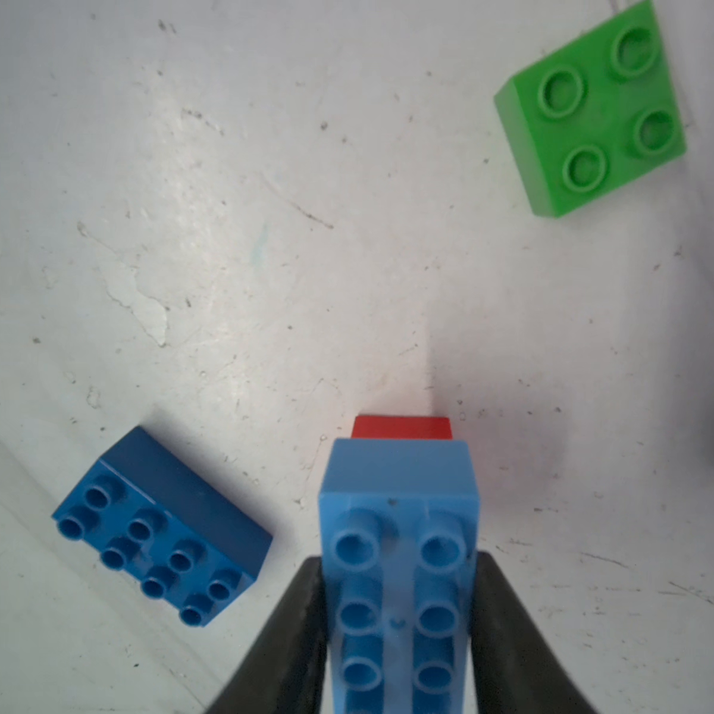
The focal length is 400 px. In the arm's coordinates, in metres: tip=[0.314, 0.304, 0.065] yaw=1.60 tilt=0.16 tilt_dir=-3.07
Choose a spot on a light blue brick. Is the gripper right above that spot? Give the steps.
Light blue brick: at (398, 557)
Spot straight below the gripper: (396, 578)
Gap right in the image ≈ 0.000 m
Gap up in the image ≈ 0.019 m
Image right, in the arm's axes = (cos(yaw), sin(yaw)) = (cos(1.60), sin(1.60)) = (-0.029, 1.000)
Image up, in the arm's axes = (-sin(yaw), cos(yaw)) = (-1.000, -0.029)
Move = gap right × image right + gap up × image up = 0.000 × (-0.029, 1.000) + 0.019 × (-1.000, -0.029) = (-0.019, -0.001) m
Goal = tip + move = (0.314, 0.304) + (-0.019, -0.001) = (0.295, 0.303) m
Distance to move = √((-0.019)² + (-0.001)²) = 0.019 m
Lined up (within 0.02 m)? 0.019 < 0.02, so yes
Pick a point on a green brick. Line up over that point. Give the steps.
Green brick: at (593, 116)
Spot straight below the gripper: (396, 578)
Gap right in the image ≈ 0.043 m
Gap up in the image ≈ 0.096 m
Image right, in the arm's axes = (cos(yaw), sin(yaw)) = (cos(1.60), sin(1.60)) = (-0.029, 1.000)
Image up, in the arm's axes = (-sin(yaw), cos(yaw)) = (-1.000, -0.029)
Move = gap right × image right + gap up × image up = 0.043 × (-0.029, 1.000) + 0.096 × (-1.000, -0.029) = (-0.097, 0.040) m
Goal = tip + move = (0.314, 0.304) + (-0.097, 0.040) = (0.217, 0.344) m
Distance to move = √((-0.097)² + 0.040²) = 0.105 m
Already lined up (within 0.02 m)? 0.105 ≥ 0.02, so no
